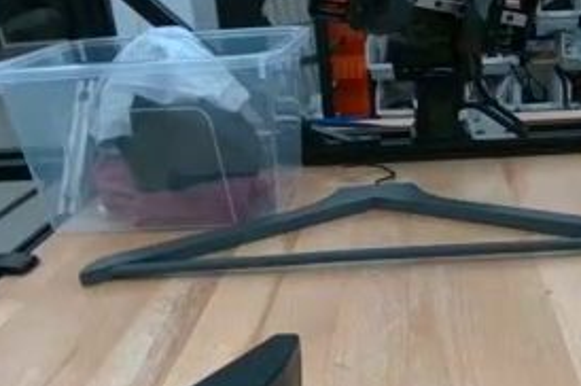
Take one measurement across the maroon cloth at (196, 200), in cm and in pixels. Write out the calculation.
Real span ≈ 15.6 cm
Endpoints: (96, 186), (270, 211)
Span in the image = √((270 - 96)² + (211 - 186)²) = 176 px
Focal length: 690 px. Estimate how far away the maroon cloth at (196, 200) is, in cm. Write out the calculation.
Distance from the camera = focal length × real span / span in the image = 690 × 15.6 / 176 = 61.2 cm
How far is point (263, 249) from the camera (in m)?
0.56
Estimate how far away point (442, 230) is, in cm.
58.0
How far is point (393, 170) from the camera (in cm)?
73.1
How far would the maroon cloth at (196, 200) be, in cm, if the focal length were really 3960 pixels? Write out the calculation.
Distance from the camera = focal length × real span / span in the image = 3960 × 15.6 / 176 = 351.0 cm
